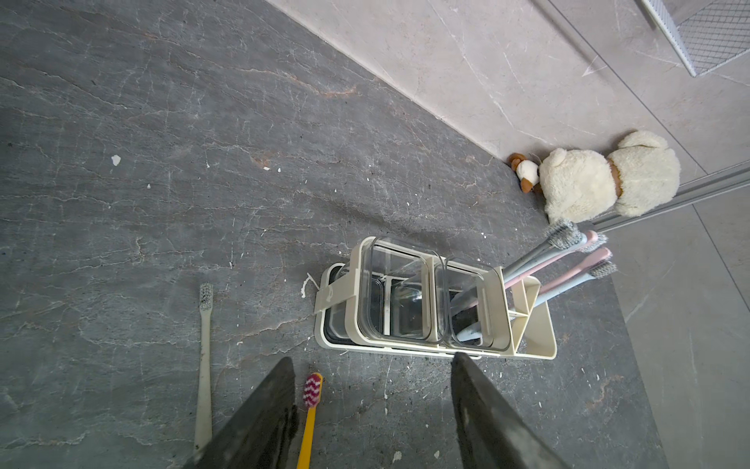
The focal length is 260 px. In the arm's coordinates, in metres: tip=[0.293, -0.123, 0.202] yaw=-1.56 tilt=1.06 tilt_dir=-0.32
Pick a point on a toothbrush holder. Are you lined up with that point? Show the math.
Toothbrush holder: pixel (536, 338)
Spot straight below the gripper: (271, 376)
Offset right in the picture ≈ 0.258 m
Offset up in the picture ≈ 0.033 m
Picture right, in the arm's axes = (cos(yaw), sin(yaw)) = (cos(-1.56), sin(-1.56)) = (0.011, -1.000)
Picture up, in the arm's axes = (-sin(yaw), cos(yaw)) = (1.000, 0.011)
Move = offset right * picture right + offset up * picture up = 0.258 * (0.011, -1.000) + 0.033 * (1.000, 0.011) = (0.036, -0.258) m
New position = tip + move = (0.293, -0.123) + (0.036, -0.258) = (0.329, -0.381) m
Distance to move = sqrt(0.036^2 + (-0.258)^2) = 0.260 m
Lined up (within 0.02 m)? 0.260 >= 0.02, so no
